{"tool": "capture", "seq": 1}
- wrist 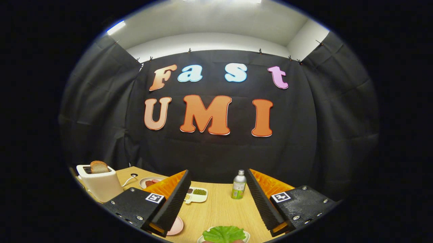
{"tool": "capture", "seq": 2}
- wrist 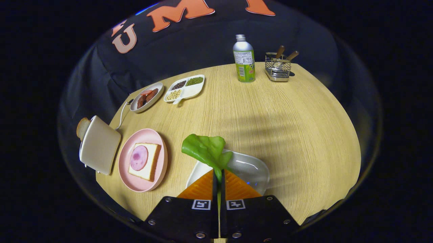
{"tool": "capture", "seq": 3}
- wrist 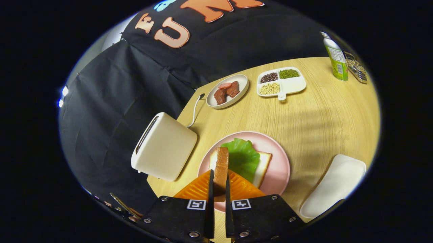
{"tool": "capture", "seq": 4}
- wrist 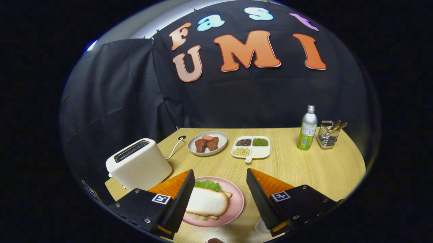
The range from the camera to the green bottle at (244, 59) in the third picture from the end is 25.9 centimetres.
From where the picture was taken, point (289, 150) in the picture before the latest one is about 18.4 centimetres away.
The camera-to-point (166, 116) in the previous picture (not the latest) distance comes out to 29.9 centimetres.
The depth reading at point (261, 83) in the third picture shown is 33.2 centimetres.
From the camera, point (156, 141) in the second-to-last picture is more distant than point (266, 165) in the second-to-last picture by 9.3 centimetres.
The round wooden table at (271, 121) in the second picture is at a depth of 24.1 centimetres.
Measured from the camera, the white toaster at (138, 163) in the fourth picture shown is 25.2 centimetres away.
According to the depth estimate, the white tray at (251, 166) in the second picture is 18.3 centimetres from the camera.
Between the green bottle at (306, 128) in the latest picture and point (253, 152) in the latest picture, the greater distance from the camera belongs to point (253, 152) in the latest picture.
